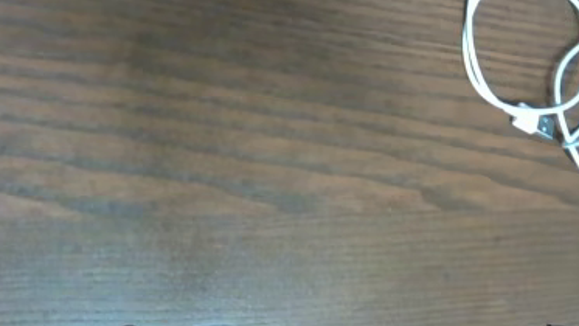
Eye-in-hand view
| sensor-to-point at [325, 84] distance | 26 cm. |
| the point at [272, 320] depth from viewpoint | 25 cm. |
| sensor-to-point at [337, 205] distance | 26 cm. |
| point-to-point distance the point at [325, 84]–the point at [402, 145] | 5 cm. |
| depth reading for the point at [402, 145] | 27 cm. |
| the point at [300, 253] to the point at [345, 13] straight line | 13 cm. |
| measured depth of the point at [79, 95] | 24 cm. |
